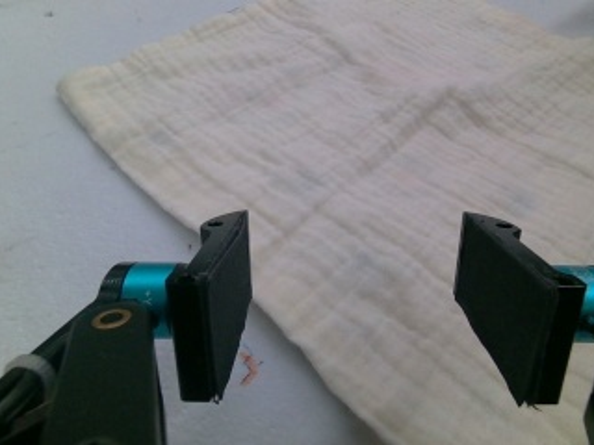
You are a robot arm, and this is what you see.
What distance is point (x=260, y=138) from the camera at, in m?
~0.202 metres
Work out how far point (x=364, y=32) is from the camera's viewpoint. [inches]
~10.8 inches
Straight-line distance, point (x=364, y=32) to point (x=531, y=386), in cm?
~26.0 centimetres
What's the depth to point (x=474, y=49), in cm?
~27.1 centimetres
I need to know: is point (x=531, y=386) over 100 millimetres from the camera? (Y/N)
N
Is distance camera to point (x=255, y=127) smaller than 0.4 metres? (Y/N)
Y
